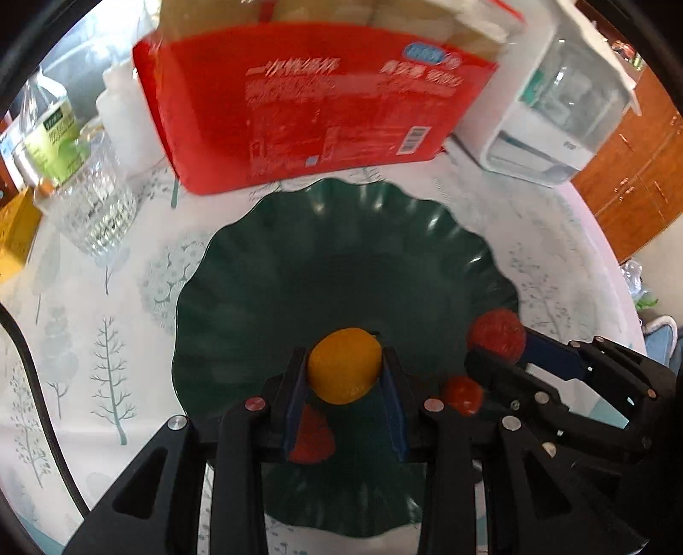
**Which side of the white appliance at (506, 129) is the midpoint between the white appliance at (506, 129) and the small orange fruit at (345, 365), right or left?
1: right
2: left**
2

**In 'the white appliance at (506, 129) is ___ the camera than the red fruit at (314, 445)', which phrase, farther from or closer to, would make the sentence right?
1: closer to
2: farther from**
2

**If the small orange fruit at (345, 365) is towed to the left on screen, is it being pulled toward the white appliance at (506, 129)?
1: yes
2: no**
2

**To touch the white appliance at (506, 129), would the camera have to travel farther than the red fruit at (314, 445) is from it?
1: yes
2: no**
1

**Ranking the objects by how close they appear to the image's bottom edge, closest first, does the red fruit at (314, 445) rank above the white appliance at (506, 129)?
1: no
2: yes**
2

